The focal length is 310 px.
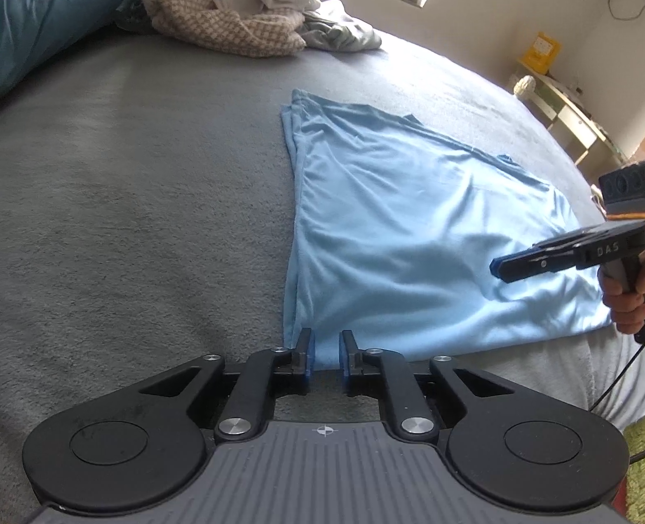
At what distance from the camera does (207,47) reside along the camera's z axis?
353 mm

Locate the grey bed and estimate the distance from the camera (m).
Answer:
(140,200), 0.189 m

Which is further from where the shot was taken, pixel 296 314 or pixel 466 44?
pixel 466 44

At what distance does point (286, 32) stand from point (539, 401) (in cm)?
50.1

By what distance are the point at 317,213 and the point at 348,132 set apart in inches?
5.42

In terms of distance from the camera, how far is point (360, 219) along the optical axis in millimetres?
231

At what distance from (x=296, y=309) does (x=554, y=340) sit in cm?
27.2

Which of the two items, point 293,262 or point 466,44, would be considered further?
point 466,44

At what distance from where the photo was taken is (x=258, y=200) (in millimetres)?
222

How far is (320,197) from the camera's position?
226 mm

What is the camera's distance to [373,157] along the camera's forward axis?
28.7 centimetres

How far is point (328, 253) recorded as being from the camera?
0.197m

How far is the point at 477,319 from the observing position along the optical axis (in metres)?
0.213

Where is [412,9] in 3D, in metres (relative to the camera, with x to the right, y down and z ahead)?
(0.487, -1.393, 1.218)

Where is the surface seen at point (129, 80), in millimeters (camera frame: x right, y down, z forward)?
(-228, -214, 263)

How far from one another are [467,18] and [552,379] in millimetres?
1943

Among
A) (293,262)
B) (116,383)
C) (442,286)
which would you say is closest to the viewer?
(116,383)

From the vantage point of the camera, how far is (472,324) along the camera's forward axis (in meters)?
0.208
